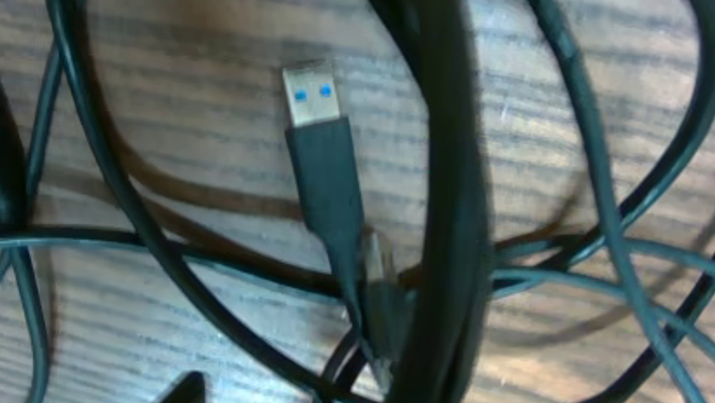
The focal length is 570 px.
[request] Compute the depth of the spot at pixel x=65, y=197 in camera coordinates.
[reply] I'd say 13.4 cm.
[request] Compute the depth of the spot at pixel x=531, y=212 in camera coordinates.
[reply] I'd say 15.5 cm.
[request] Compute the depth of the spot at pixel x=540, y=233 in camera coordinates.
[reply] I'd say 15.8 cm.
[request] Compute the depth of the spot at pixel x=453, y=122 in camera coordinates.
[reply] I'd say 6.8 cm.
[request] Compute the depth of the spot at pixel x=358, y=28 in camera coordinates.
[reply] I'd say 13.1 cm.
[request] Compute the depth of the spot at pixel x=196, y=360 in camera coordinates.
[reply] I'd say 15.6 cm.
